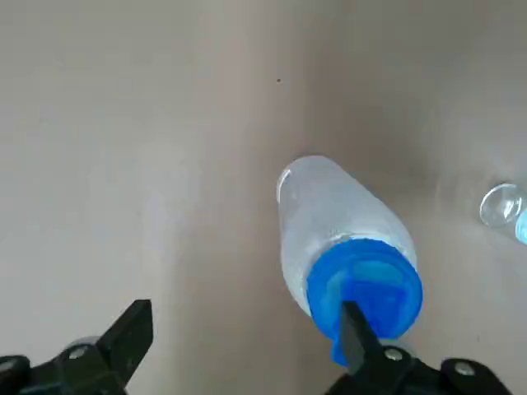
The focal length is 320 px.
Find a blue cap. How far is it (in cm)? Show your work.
Location: (365, 271)
Endpoints: (313, 318), (412, 266)
Size in pixels = √((412 - 313)² + (318 - 266)²) = 112 px
Real size ≈ 5.4 cm
Depth = focal length × real size / size in pixels = 320 × 5.4 / 112 = 15.4 cm
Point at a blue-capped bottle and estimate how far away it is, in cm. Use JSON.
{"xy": [348, 250], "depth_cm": 15.2}
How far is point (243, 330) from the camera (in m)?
0.458
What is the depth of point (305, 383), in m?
0.477
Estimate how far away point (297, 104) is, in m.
0.380
